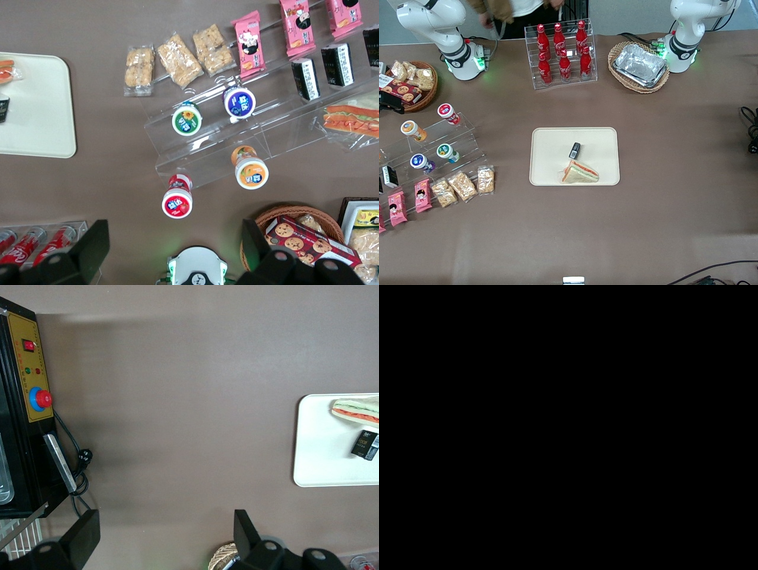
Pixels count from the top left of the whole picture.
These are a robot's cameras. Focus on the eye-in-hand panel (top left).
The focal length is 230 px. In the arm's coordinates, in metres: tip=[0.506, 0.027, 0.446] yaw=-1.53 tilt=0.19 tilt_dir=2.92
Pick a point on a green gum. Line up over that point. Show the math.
Green gum: pixel (186, 120)
Where the gripper would land: (194, 124)
Error right in the image ~ -0.015 m
Error up in the image ~ 0.008 m
Image right, in the arm's axes = (cos(yaw), sin(yaw)) = (cos(-1.53), sin(-1.53)) = (0.041, -0.999)
Image up, in the arm's axes = (-sin(yaw), cos(yaw)) = (0.999, 0.041)
Move = error right * image right + error up * image up = -0.015 * (0.041, -0.999) + 0.008 * (0.999, 0.041) = (0.007, 0.015) m
Target = tip + move = (0.506, 0.027) + (0.007, 0.015) = (0.513, 0.042) m
Distance to move = sqrt(0.007**2 + 0.015**2) = 0.017 m
Already lined up (within 0.02 m)? 0.017 < 0.02, so yes
